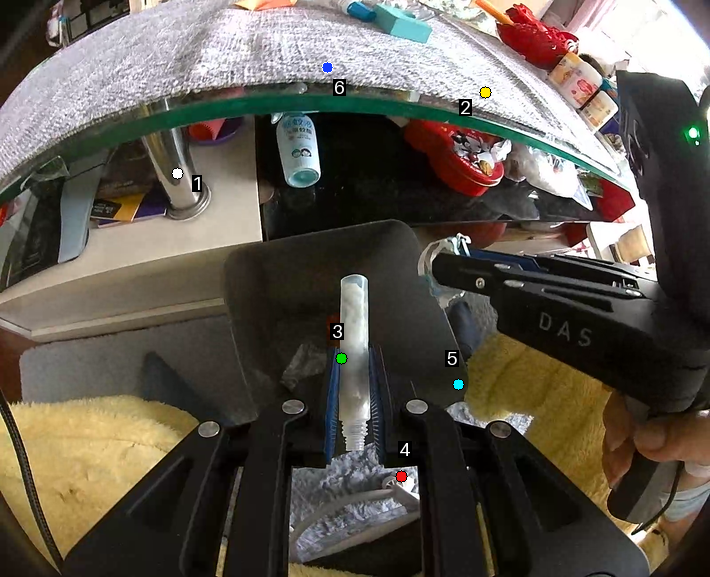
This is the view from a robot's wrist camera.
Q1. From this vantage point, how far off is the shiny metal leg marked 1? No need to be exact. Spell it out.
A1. Eighteen centimetres

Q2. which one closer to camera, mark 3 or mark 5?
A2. Mark 3

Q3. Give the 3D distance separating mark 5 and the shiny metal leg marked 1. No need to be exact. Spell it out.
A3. Thirty-two centimetres

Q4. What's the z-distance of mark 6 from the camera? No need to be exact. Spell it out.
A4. Eleven centimetres

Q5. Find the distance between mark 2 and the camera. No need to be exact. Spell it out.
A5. Fifteen centimetres

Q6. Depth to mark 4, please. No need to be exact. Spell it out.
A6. Thirty-eight centimetres

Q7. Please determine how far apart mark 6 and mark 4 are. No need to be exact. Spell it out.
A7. Fifty-two centimetres

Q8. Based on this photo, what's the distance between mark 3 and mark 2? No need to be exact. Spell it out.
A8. Twenty-one centimetres

